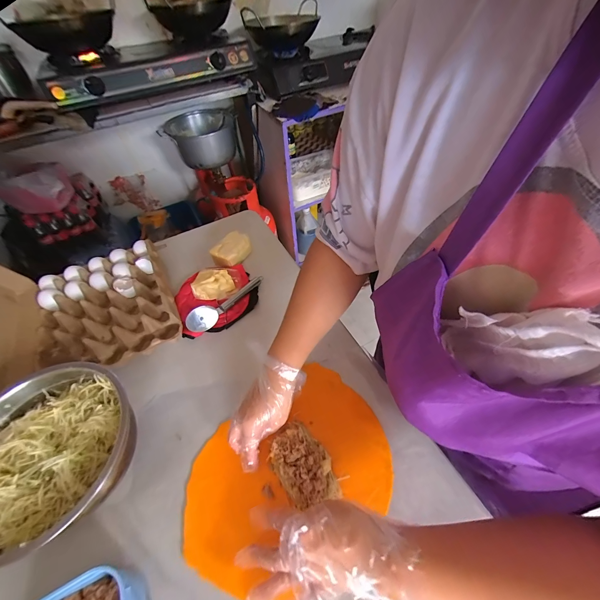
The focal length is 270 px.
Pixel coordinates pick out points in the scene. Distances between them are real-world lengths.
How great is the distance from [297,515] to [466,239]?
0.328 m

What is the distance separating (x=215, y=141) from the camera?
47.03 inches

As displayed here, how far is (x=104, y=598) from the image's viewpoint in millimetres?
290

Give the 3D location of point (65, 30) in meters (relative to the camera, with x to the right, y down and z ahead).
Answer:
(-0.663, -0.764, 0.761)

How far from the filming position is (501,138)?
153 millimetres

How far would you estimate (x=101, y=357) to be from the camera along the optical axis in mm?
488

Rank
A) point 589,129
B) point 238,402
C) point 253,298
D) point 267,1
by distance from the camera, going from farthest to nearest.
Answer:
1. point 267,1
2. point 253,298
3. point 238,402
4. point 589,129

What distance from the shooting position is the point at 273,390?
35.5cm

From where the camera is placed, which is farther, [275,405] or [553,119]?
[275,405]

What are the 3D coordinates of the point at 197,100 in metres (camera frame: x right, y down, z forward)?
(-0.387, -0.753, 1.015)

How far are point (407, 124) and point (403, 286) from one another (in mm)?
122

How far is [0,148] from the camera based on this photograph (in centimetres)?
83.6

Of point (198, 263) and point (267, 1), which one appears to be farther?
point (267, 1)

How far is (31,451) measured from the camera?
336mm

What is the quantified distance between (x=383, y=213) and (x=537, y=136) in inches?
4.72

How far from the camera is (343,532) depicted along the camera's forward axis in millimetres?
274

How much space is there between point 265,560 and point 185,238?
26.90 inches

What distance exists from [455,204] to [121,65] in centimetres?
118.1

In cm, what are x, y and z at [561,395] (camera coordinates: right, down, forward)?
(13.7, 5.0, 14.1)

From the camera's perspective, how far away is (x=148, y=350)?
0.485 metres

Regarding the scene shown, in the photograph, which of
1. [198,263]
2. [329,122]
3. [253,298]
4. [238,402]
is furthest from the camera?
[329,122]

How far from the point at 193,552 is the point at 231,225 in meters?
0.691

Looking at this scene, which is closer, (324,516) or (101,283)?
(324,516)
